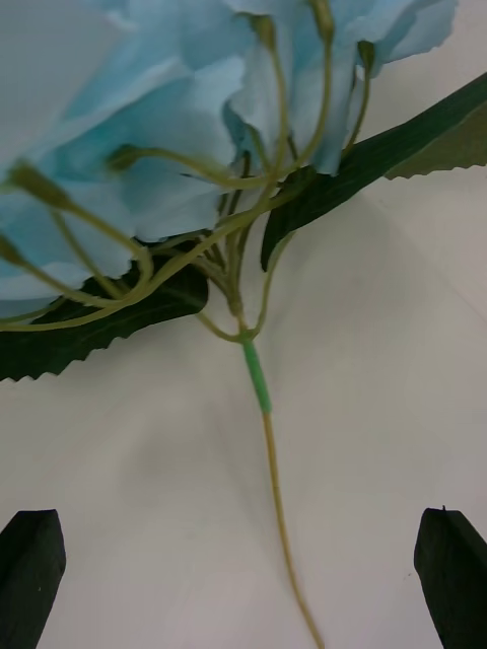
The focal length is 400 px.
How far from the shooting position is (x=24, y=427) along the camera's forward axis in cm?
13.6

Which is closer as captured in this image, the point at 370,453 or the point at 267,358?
the point at 267,358

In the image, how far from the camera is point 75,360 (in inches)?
5.36

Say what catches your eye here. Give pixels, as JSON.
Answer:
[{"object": "blue flower", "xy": [152, 123]}]

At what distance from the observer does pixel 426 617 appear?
20.8 centimetres

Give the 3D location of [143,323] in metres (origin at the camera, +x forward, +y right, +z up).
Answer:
(0.135, -0.033, 0.000)

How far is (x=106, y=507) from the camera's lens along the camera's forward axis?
0.490 ft

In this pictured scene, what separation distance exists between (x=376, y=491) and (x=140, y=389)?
12.0 cm

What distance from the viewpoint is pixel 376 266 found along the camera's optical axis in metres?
0.164

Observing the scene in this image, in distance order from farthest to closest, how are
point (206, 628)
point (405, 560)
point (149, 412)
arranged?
point (405, 560)
point (206, 628)
point (149, 412)

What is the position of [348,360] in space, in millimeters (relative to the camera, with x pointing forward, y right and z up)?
(167, 45, -15)

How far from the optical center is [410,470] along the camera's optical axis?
0.614 feet

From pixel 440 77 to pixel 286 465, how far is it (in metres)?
0.170

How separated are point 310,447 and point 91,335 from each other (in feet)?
0.331

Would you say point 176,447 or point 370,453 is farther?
point 370,453

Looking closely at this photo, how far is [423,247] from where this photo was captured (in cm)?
16.8

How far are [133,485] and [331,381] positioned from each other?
0.089 meters

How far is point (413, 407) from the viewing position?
181 millimetres
